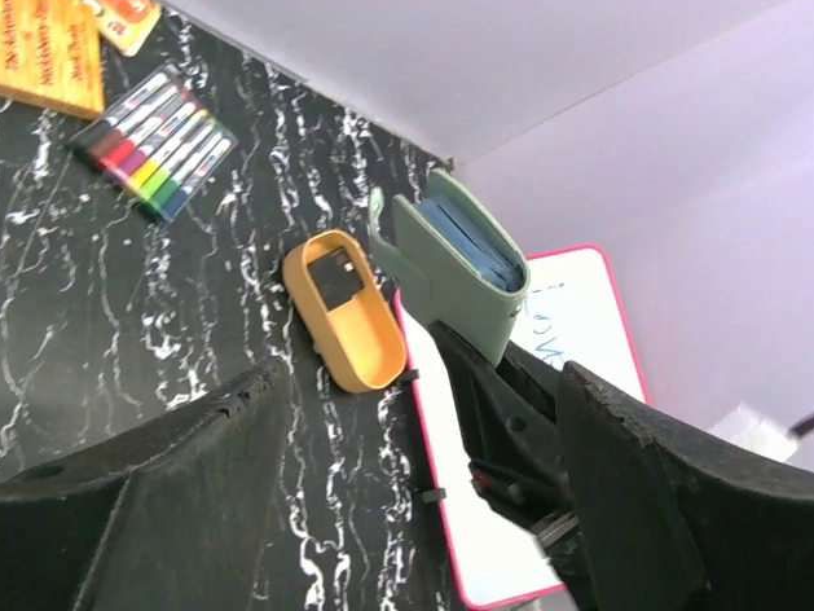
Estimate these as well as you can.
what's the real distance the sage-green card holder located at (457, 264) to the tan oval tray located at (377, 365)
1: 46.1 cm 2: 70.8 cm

1

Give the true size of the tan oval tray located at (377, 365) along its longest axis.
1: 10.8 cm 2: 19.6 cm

2

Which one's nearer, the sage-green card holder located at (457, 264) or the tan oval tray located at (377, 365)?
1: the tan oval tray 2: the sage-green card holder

2

